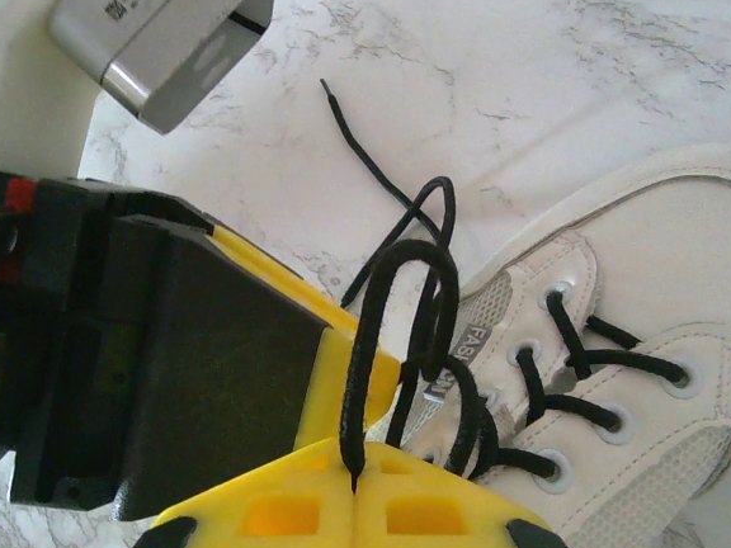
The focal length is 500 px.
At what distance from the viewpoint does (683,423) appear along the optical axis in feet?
0.422

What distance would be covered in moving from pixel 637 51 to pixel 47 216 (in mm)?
236

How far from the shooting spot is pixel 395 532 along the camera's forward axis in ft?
0.240

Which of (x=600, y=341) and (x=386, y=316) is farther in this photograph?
(x=386, y=316)

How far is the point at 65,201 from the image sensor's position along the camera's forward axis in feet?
0.304

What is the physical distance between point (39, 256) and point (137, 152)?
0.283m

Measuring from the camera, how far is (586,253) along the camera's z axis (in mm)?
183

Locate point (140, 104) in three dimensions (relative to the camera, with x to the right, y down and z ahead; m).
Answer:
(-0.047, -0.035, 0.102)

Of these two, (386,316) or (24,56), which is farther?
(386,316)

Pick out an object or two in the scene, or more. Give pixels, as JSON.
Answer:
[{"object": "long thin black laces", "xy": [354, 372]}]

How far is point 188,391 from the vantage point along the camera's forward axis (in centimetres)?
9.9

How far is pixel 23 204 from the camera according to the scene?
0.095 m

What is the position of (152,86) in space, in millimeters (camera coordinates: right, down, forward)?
(-44, -39, 102)

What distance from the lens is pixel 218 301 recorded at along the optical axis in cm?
9.8

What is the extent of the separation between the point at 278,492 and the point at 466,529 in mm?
27

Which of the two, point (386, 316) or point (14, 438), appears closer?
point (14, 438)

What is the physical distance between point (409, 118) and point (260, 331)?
18.6cm

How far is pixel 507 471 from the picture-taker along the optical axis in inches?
5.11
